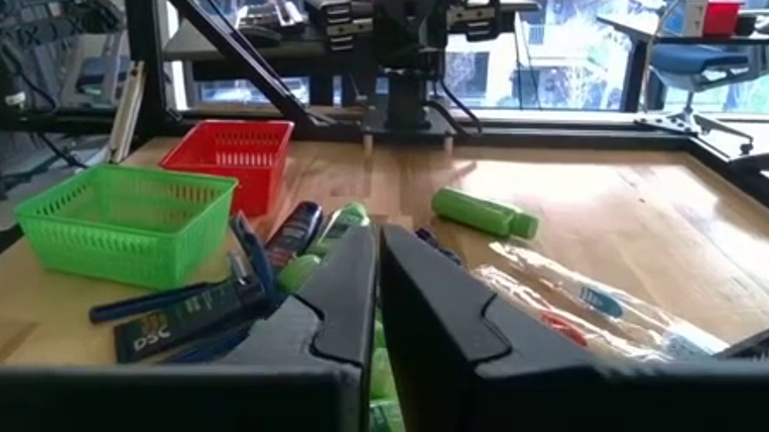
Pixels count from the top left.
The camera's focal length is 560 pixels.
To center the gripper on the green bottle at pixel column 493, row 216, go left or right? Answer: right
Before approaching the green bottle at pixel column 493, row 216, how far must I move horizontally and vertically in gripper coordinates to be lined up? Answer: 13.6 centimetres to the right, 18.2 centimetres down
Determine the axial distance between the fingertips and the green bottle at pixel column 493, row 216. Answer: 35.8 centimetres
